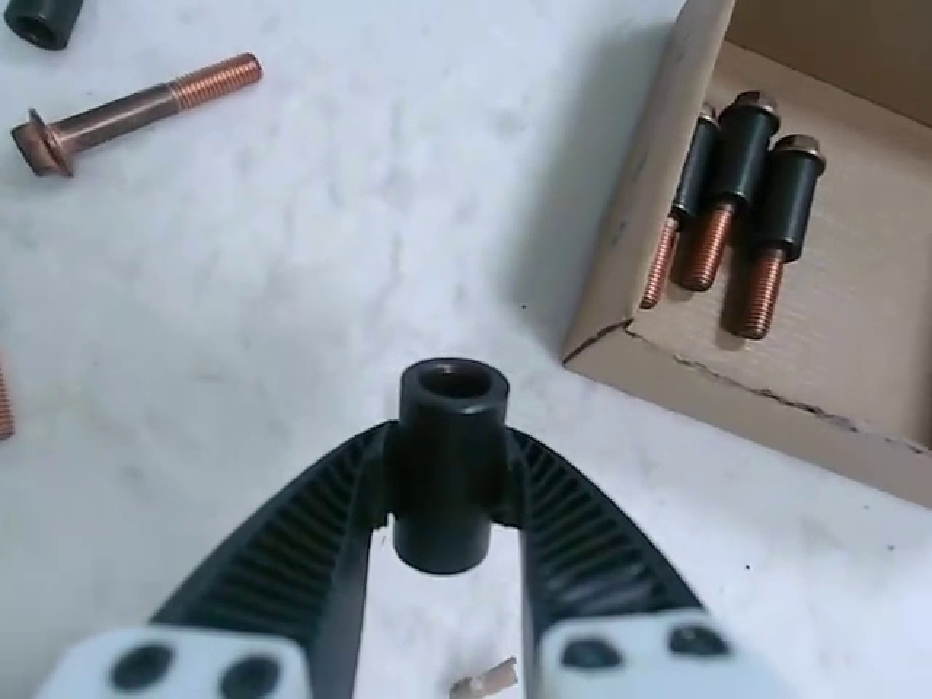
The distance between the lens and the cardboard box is 18.2 cm.
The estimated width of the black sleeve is 2.2 cm.
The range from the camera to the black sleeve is 11.9 cm.
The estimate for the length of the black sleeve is 4.2 cm.
